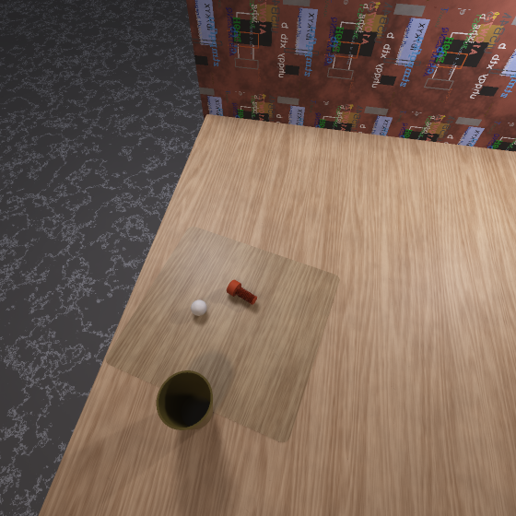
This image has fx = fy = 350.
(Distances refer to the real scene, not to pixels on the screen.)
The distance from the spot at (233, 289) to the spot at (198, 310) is 0.079 m.
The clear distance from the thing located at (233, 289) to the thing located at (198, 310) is 0.048 m.
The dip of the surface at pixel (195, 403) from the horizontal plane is 0 degrees.
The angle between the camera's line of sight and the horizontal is 58 degrees.
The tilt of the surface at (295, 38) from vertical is 0 degrees.
